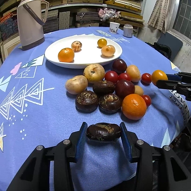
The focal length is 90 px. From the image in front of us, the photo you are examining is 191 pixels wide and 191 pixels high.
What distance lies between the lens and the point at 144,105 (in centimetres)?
13.8

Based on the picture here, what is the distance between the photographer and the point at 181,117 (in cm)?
15.2

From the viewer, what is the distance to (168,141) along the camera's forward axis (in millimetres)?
123

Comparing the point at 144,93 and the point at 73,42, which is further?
the point at 73,42

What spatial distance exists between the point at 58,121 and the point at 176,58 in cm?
162.6

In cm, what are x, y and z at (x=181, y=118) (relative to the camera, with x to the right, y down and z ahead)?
(21.3, 5.5, 15.1)

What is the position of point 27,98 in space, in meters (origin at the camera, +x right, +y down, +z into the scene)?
(-0.161, 0.005, 0.175)

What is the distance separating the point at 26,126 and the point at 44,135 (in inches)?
1.90

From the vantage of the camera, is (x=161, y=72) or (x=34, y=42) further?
(x=34, y=42)

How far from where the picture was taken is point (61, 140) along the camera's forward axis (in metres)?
0.128

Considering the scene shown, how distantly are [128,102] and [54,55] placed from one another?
0.271 meters

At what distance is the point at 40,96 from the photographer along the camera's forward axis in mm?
180

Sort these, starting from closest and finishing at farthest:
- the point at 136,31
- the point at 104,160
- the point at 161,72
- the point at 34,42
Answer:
the point at 104,160
the point at 161,72
the point at 34,42
the point at 136,31

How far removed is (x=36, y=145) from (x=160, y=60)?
1.720ft

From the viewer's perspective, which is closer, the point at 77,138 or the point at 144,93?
the point at 77,138

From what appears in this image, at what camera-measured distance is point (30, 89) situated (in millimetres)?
193

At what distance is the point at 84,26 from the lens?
3.827 feet

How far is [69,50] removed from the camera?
225 millimetres

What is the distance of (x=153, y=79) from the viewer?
16.3cm

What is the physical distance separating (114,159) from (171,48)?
1558 millimetres

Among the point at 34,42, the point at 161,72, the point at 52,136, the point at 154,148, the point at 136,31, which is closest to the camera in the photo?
the point at 154,148

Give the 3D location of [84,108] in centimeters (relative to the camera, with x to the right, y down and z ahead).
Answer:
(-1.8, 2.2, 15.4)

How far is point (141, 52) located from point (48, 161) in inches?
18.63
